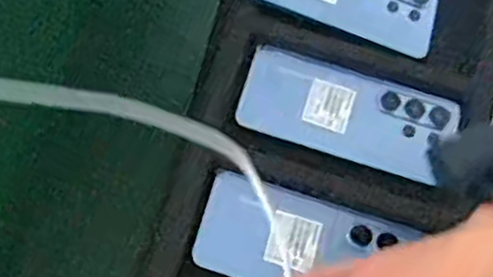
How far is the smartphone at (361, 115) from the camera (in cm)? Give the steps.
Edge pixels: (247, 68), (454, 132)
Actual span parallel to the image plane ≈ 17.2 cm
Apparent span = √((454 - 247)² + (132 - 68)²) = 217 px
Focal length ≈ 690 px
Distance = focal length · actual span / apparent span = 690 · 17.2 / 217 = 54.7 cm
